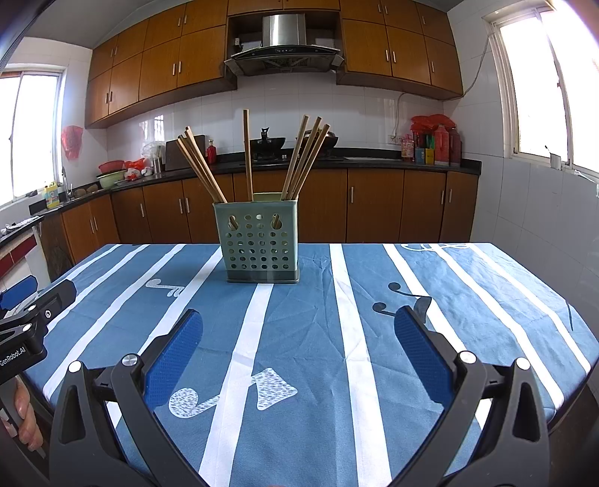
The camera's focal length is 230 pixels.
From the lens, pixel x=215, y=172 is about 142.8 cm away.
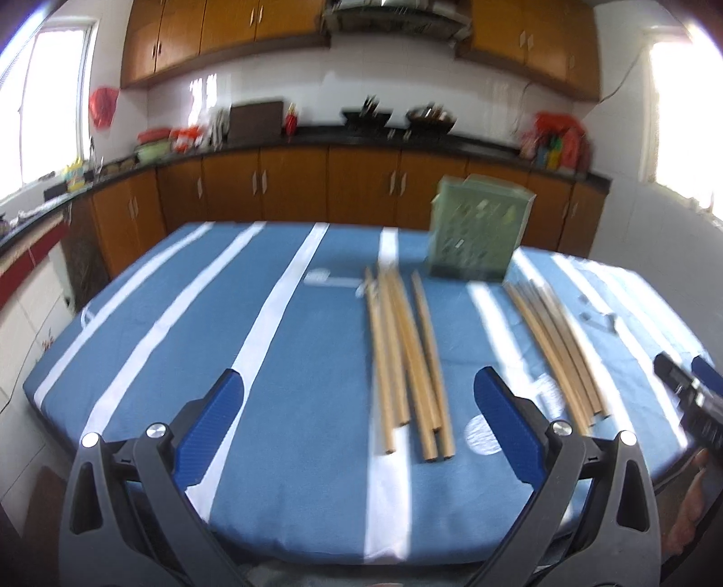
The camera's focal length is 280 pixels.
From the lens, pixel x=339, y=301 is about 32.0 cm away.
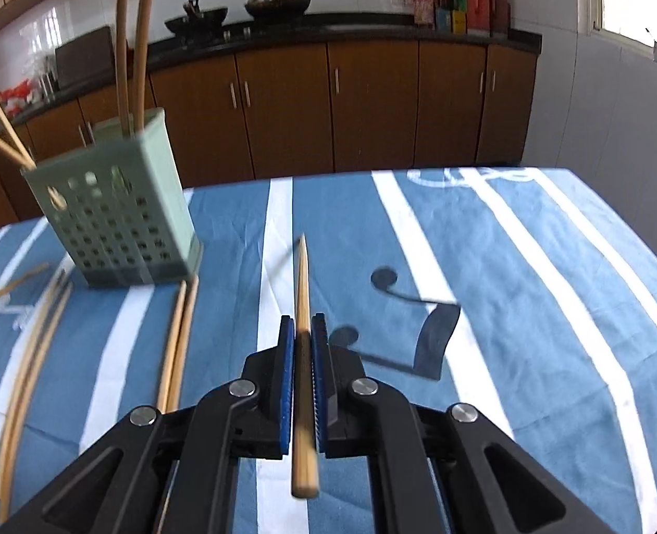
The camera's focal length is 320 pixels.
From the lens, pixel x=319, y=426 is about 6.8 cm away.
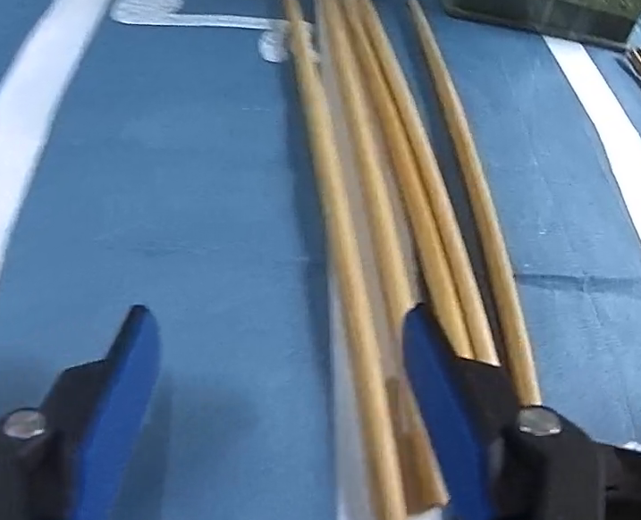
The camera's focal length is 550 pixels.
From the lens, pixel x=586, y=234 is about 19.7 cm away.
